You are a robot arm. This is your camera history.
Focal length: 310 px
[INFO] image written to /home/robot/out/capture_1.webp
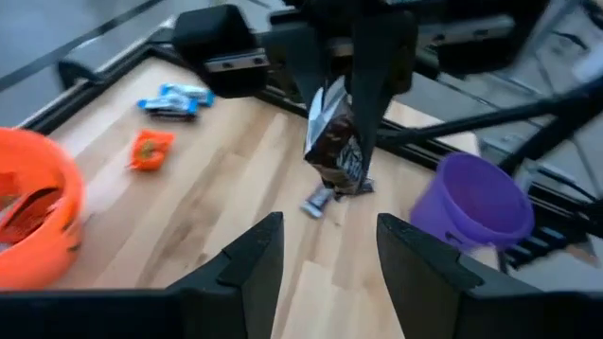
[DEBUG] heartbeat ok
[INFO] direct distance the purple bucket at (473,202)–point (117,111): 599 mm
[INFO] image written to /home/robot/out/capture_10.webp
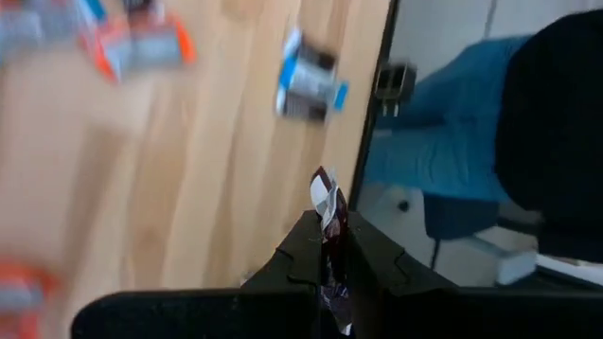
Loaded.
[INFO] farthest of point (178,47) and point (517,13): Point (517,13)
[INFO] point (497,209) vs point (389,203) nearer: Point (497,209)
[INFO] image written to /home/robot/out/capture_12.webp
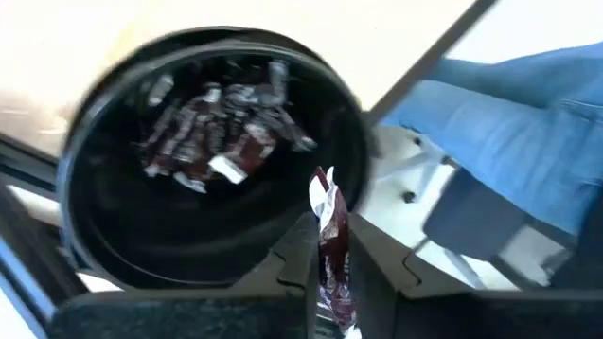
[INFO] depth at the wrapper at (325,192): 109 mm
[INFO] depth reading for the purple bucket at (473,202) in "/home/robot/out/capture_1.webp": 501 mm
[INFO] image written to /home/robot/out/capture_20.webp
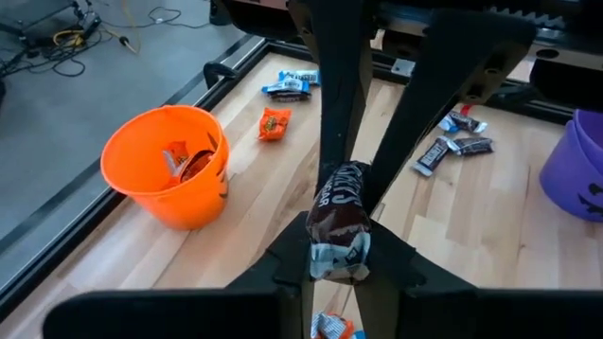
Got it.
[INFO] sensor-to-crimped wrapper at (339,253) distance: 80 mm
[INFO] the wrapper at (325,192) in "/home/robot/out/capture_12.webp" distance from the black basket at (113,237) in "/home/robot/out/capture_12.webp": 105 mm
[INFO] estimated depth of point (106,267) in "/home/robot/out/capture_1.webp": 351 mm
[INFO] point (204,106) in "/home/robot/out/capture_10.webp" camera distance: 315 mm
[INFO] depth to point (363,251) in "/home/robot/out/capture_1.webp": 456 mm
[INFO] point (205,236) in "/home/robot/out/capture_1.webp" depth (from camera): 406 mm
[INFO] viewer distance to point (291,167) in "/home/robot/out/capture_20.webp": 490 mm
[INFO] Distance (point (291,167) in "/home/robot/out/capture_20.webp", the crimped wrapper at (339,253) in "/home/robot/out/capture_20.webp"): 412 mm
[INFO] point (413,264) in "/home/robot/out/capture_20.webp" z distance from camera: 68 mm
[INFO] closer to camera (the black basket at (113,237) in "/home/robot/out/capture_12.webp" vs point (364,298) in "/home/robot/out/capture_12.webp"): Point (364,298) in "/home/robot/out/capture_12.webp"
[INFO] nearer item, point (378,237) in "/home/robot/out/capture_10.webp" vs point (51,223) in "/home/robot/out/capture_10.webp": Point (378,237) in "/home/robot/out/capture_10.webp"
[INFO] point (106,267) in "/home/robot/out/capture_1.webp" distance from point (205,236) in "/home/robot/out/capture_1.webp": 115 mm
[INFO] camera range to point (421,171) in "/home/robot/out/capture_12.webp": 1611 mm
